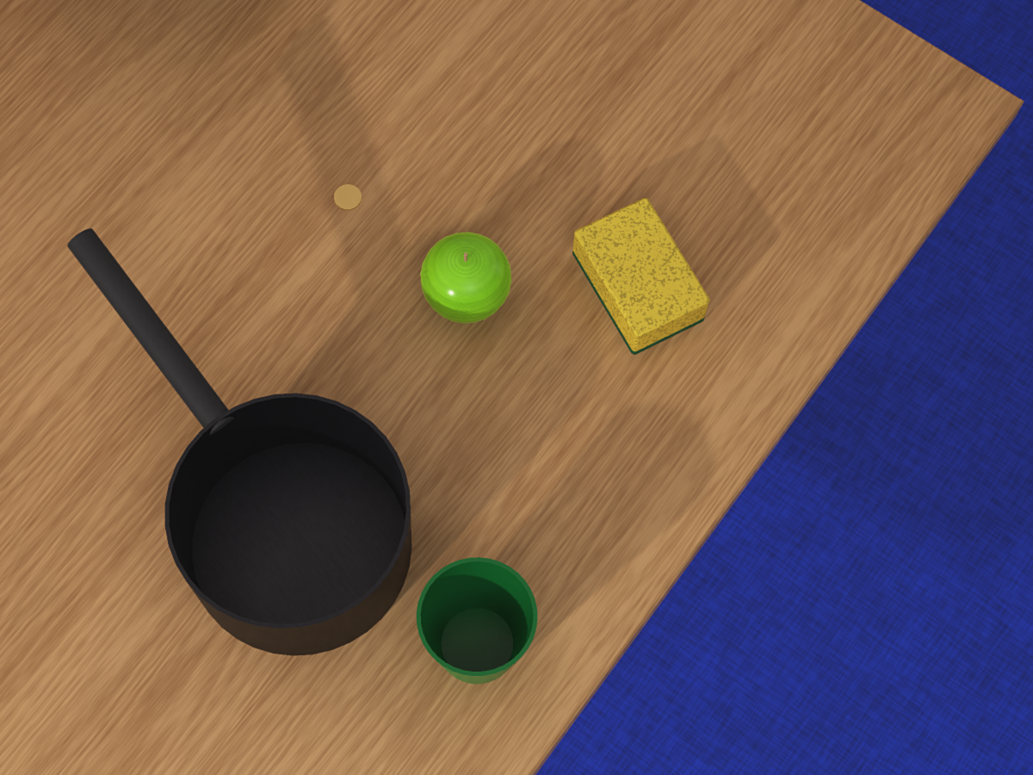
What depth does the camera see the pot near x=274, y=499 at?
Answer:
1.36 metres.
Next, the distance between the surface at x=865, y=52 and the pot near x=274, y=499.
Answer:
0.61 metres.
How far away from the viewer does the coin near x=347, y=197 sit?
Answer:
1.45 metres.
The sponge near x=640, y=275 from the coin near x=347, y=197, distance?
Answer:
0.25 metres.
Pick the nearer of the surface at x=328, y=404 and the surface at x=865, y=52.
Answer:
The surface at x=328, y=404.
